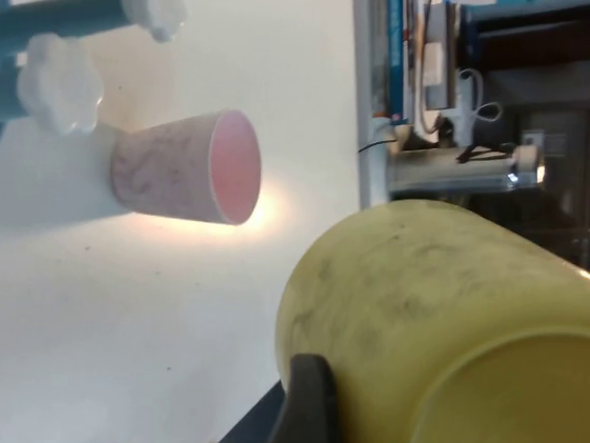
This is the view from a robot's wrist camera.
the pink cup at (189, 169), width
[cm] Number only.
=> 6.4
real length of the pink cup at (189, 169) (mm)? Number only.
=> 101
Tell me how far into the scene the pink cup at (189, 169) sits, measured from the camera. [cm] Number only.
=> 38.6
